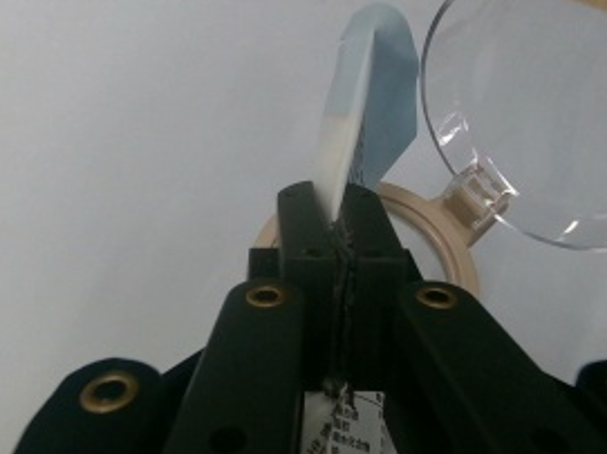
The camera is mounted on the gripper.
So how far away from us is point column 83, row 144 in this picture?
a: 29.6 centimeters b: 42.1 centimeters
a
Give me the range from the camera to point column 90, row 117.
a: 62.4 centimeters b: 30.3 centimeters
b
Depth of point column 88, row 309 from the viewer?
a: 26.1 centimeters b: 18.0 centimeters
a
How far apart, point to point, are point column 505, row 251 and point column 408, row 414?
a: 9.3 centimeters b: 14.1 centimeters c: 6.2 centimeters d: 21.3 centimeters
d
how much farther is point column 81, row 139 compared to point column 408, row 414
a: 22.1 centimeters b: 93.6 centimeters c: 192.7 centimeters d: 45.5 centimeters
a
